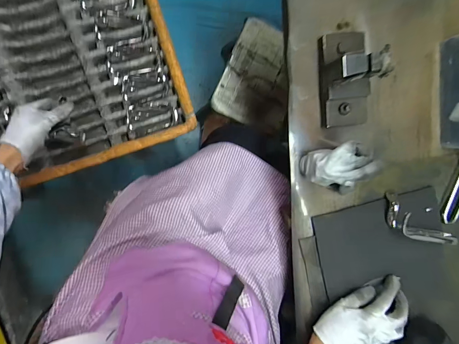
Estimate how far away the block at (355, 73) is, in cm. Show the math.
Endpoints: (355, 31), (355, 125)
True span ≈ 13.0 cm
Span in the image = 125 − 31 = 94 px
Focal length ≈ 290 px
Depth = focal length × true span ÷ span in the image = 290 × 13.0 ÷ 94 = 40.1 cm
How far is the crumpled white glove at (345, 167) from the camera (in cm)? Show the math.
Endpoints: (307, 179), (380, 161)
True span ≈ 10.9 cm
Span in the image = √((380 − 307)² + (179 − 161)²) = 75 px
Depth = focal length × true span ÷ span in the image = 290 × 10.9 ÷ 75 = 42.1 cm
